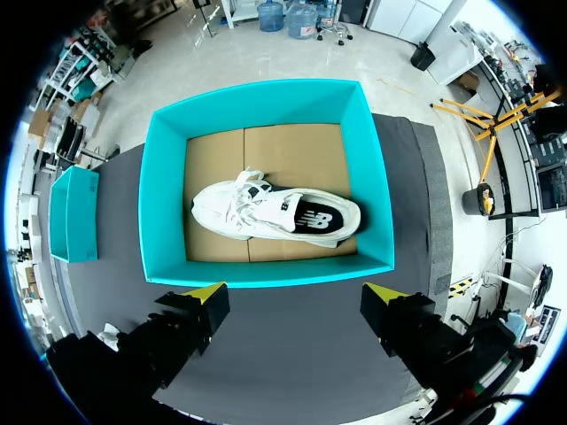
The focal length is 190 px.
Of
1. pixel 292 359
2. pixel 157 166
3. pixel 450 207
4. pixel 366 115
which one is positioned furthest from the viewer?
pixel 450 207

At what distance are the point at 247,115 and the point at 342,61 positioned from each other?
1.62 meters

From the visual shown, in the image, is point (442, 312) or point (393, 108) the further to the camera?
point (393, 108)

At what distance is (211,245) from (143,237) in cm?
14.9

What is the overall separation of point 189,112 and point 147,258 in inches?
10.26

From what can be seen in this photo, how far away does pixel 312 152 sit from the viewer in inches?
14.23

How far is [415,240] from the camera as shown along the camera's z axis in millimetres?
363

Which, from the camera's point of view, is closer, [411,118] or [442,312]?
[442,312]

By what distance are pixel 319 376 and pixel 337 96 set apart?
0.62 metres

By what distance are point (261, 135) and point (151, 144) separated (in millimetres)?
225

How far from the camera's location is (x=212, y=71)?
118.1cm

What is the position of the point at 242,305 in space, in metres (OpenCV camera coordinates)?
(-0.112, 0.182, 0.348)

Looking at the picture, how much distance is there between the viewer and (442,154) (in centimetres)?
117.8

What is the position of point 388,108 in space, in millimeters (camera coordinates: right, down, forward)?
(759, -900, 1198)

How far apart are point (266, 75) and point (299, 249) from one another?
4.939ft

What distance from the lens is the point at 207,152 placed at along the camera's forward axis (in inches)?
14.01

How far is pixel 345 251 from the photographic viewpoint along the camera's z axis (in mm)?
349

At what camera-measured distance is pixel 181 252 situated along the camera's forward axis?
32.7 centimetres

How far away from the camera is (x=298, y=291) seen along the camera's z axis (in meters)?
0.35

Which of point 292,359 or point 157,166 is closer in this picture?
point 157,166

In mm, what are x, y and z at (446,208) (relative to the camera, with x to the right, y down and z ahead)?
(393, -25, 371)

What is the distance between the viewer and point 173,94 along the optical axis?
3.826 feet

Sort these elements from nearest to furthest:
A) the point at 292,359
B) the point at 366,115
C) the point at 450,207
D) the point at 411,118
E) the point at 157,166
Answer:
the point at 366,115 → the point at 157,166 → the point at 292,359 → the point at 450,207 → the point at 411,118
